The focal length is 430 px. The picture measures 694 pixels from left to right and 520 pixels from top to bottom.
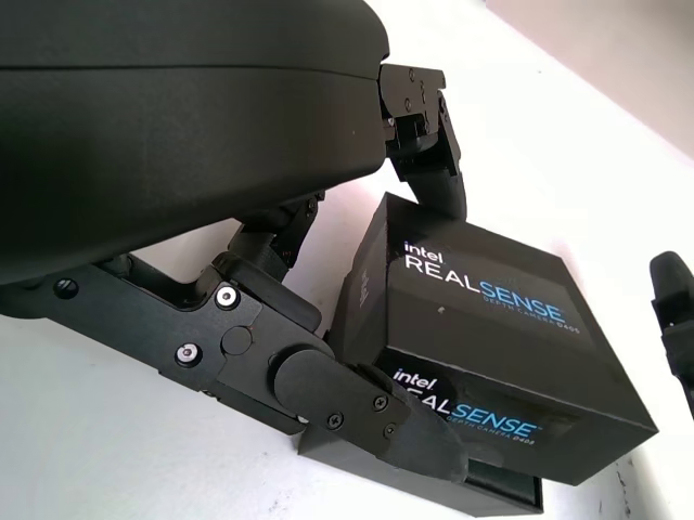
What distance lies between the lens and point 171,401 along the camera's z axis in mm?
158

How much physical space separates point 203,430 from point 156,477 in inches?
0.83

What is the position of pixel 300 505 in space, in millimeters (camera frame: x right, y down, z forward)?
(-17, 95, 161)

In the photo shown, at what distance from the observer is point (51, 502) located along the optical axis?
4.98 inches

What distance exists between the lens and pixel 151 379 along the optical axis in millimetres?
158

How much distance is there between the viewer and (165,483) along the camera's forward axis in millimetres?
144

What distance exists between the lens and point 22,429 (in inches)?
5.21

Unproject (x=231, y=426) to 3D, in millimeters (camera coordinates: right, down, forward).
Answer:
(-45, 66, 164)

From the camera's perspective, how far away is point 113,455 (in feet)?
0.462

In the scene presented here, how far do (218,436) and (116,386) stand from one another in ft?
0.135

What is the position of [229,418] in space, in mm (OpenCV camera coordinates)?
(-46, 64, 166)

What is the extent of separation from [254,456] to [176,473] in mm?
29

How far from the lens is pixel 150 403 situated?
15.4 centimetres

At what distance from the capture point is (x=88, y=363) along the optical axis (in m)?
0.151

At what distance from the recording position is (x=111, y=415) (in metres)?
0.146
